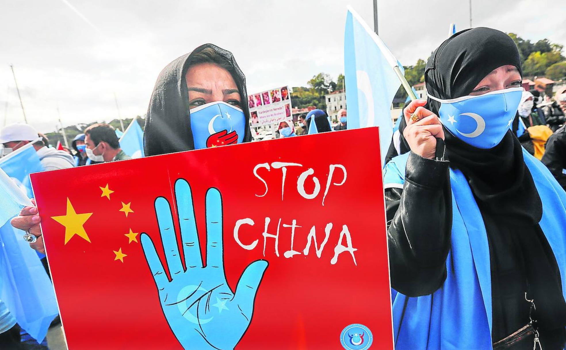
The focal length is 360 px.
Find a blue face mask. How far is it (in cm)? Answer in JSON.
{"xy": [480, 116], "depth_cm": 72.3}
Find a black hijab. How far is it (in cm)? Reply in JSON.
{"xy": [475, 162], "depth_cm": 74.3}
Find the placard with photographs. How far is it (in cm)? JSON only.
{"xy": [269, 106], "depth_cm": 355.4}
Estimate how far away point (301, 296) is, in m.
0.675
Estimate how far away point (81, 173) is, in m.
0.734
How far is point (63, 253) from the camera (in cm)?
76.2
